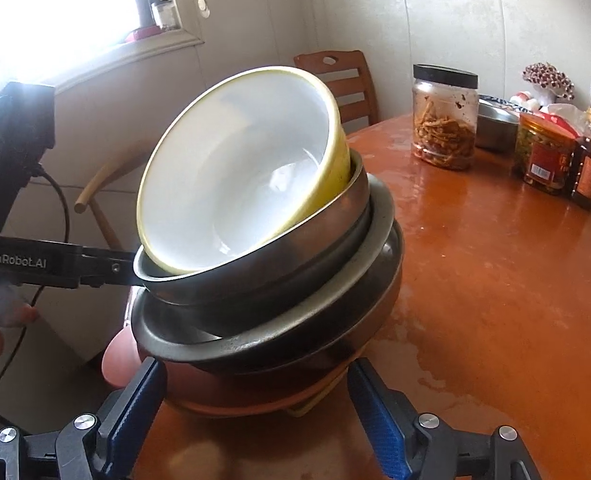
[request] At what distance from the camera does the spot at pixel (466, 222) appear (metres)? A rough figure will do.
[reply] approximately 0.26 metres
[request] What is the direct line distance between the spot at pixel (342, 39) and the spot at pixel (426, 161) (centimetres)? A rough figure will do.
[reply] approximately 111 centimetres
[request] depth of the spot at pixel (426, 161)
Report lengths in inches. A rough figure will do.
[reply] approximately 15 inches
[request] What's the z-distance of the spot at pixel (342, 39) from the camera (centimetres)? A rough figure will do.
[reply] approximately 113 centimetres
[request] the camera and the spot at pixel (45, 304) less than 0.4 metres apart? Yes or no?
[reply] no
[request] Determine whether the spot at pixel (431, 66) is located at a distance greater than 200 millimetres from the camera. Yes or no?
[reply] yes
